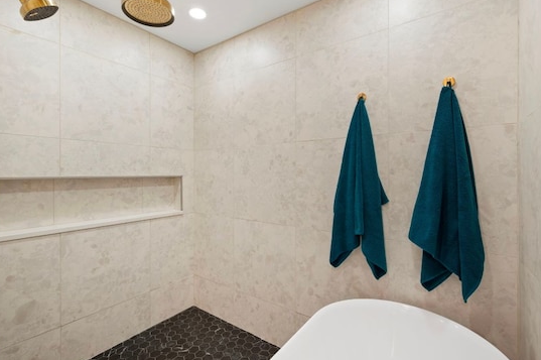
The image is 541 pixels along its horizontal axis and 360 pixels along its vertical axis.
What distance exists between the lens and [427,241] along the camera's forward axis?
121 centimetres

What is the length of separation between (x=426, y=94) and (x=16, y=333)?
8.43 ft

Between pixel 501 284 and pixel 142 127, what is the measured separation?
93.2 inches

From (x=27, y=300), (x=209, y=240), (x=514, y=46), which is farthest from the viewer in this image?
(x=209, y=240)

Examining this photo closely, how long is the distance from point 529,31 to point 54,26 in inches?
93.8

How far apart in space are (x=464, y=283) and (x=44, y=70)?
2.48 meters

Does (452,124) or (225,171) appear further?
(225,171)

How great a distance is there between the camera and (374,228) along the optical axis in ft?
4.64

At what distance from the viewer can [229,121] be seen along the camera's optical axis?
212 centimetres

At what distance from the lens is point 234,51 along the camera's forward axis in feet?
6.85

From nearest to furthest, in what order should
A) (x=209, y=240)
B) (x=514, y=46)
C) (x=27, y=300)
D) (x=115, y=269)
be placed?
1. (x=514, y=46)
2. (x=27, y=300)
3. (x=115, y=269)
4. (x=209, y=240)

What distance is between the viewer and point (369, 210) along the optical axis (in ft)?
4.67

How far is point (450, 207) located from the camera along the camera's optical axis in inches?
48.2

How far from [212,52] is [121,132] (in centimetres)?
104

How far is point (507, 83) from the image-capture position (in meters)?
1.18

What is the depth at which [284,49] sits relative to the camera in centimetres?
181

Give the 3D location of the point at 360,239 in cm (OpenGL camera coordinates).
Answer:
(50, -33, -147)

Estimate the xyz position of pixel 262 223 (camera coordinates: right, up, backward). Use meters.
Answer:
(-0.06, -0.32, -1.94)

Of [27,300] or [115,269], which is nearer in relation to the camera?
[27,300]

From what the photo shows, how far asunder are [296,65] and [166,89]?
44.3 inches

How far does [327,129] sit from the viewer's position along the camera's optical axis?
164 centimetres

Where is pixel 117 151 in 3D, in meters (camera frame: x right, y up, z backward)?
(-1.11, 0.20, -1.83)
